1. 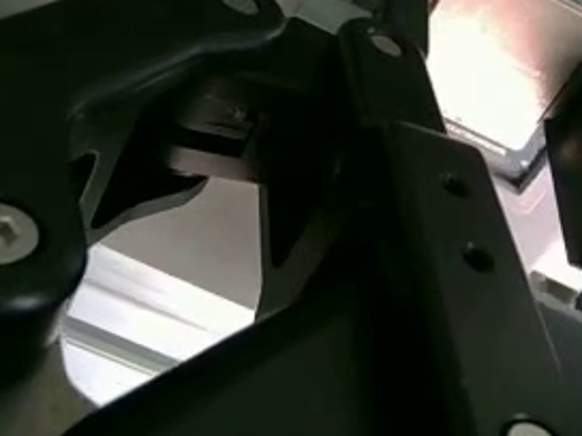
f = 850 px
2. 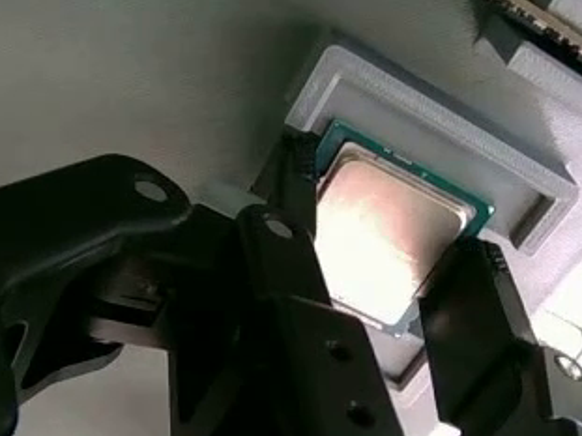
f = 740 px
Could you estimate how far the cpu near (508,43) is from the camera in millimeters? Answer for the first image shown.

Somewhere near 145 mm.

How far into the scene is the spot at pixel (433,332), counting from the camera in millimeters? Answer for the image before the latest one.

The camera is 72 mm from the spot at pixel (433,332).

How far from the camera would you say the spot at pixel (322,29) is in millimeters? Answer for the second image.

Around 145 mm.

